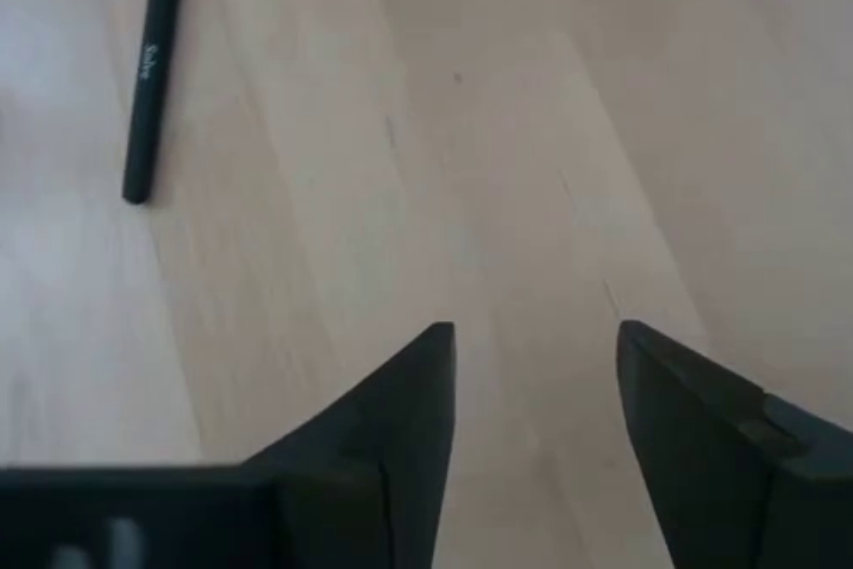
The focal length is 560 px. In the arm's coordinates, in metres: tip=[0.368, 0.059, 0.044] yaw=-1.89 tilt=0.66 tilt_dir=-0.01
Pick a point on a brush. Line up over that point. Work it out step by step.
Brush: pixel (150, 78)
Where the gripper would land: (564, 370)
Offset right in the picture ~ -0.130 m
Offset up in the picture ~ 0.095 m
Picture right, in the arm's axes = (cos(yaw), sin(yaw)) = (cos(-1.89), sin(-1.89)) = (-0.314, -0.949)
Picture up, in the arm's axes = (-sin(yaw), cos(yaw)) = (0.949, -0.314)
Move = offset right * picture right + offset up * picture up = -0.130 * (-0.314, -0.949) + 0.095 * (0.949, -0.314) = (0.131, 0.094) m
Target = tip + move = (0.368, 0.059) + (0.131, 0.094) = (0.499, 0.153) m
Distance to move = sqrt(0.131**2 + 0.094**2) = 0.161 m
Lined up before the move (within 0.02 m)? 0.161 >= 0.02, so no
